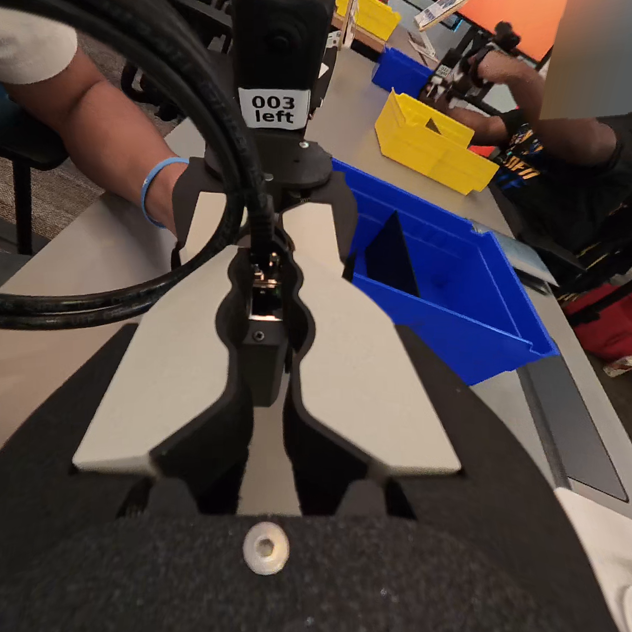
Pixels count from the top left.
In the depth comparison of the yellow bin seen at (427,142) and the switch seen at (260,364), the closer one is the switch.
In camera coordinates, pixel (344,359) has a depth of 8.6 centimeters.
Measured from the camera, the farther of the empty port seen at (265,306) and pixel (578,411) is pixel (578,411).
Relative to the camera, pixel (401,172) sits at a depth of 90.9 centimeters.
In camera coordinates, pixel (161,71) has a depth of 7.0 centimeters.
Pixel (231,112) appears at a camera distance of 8.5 centimeters.
